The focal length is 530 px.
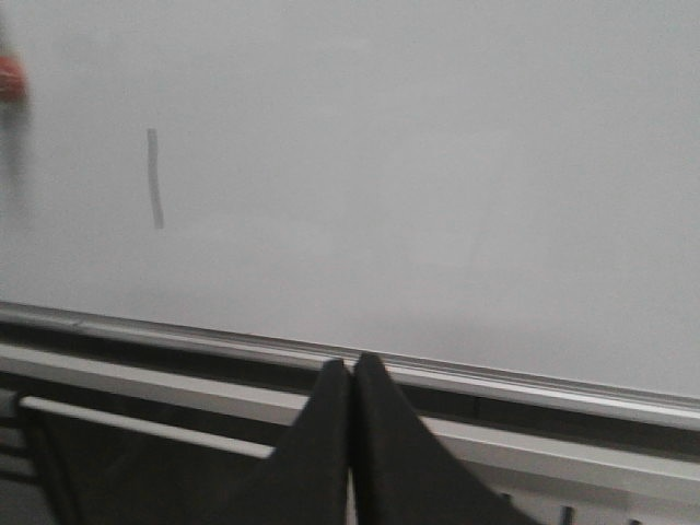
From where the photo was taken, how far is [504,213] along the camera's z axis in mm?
284

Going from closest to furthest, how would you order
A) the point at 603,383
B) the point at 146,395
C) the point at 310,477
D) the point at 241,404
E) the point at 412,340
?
the point at 310,477 → the point at 603,383 → the point at 412,340 → the point at 241,404 → the point at 146,395

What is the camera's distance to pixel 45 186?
1.262 feet

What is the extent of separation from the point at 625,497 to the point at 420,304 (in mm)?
176

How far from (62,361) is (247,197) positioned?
26.3cm

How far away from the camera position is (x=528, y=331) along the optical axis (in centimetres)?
30.7

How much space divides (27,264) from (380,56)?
33.0 centimetres

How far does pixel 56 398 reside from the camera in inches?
19.85

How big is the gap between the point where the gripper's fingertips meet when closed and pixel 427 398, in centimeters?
25.5

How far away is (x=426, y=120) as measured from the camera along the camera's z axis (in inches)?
10.95

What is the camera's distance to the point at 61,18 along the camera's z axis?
0.324 metres

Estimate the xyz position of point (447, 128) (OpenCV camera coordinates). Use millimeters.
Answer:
(48, -63, 276)

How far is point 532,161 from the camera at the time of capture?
0.269 meters

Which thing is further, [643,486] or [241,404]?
[241,404]

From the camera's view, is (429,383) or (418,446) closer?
(418,446)

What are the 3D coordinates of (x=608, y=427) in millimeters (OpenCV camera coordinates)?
(150, 104, 319)

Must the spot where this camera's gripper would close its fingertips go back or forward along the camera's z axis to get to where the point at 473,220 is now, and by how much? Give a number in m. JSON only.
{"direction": "forward", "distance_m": 0.174}

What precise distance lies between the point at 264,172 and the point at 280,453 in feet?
0.852

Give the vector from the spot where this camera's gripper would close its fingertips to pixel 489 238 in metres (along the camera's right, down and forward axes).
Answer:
(0.073, -0.038, 0.175)

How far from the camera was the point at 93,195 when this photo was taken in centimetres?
37.3

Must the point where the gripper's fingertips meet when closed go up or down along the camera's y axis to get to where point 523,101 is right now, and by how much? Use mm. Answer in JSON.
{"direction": "up", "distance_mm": 104}

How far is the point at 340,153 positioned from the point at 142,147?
13.4 centimetres

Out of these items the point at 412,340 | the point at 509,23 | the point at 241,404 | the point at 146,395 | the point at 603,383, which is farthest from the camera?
the point at 146,395

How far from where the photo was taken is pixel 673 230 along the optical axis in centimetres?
26.0

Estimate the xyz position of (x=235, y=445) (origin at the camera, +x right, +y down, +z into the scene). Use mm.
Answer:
(-97, 159, 440)

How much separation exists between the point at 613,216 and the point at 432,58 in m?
0.118

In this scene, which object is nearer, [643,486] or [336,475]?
[336,475]
